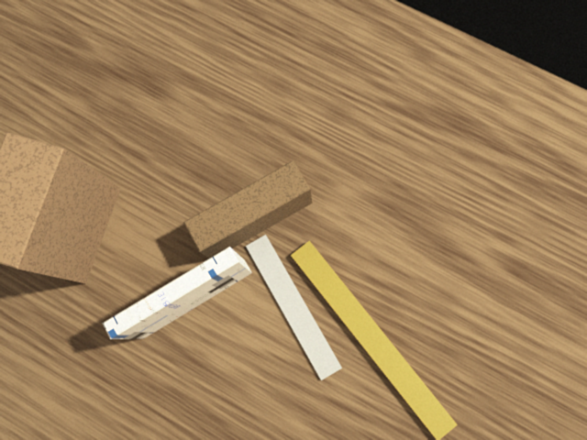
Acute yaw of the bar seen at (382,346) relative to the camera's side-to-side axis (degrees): 52
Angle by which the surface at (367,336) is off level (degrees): 0
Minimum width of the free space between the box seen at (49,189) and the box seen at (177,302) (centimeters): 4.6
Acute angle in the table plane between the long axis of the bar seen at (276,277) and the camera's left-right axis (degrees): 60
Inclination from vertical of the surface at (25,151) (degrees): 90
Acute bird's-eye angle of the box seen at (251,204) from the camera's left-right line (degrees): 30
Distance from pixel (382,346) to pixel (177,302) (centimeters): 13.3
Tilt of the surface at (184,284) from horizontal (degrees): 0
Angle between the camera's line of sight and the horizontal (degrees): 78
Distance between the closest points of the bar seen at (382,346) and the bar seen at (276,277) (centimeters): 0.8
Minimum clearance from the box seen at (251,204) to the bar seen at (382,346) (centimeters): 2.2
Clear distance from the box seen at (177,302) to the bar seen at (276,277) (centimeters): 0.5
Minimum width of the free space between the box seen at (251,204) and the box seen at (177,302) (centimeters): 1.1
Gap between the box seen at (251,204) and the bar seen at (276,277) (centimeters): 0.3
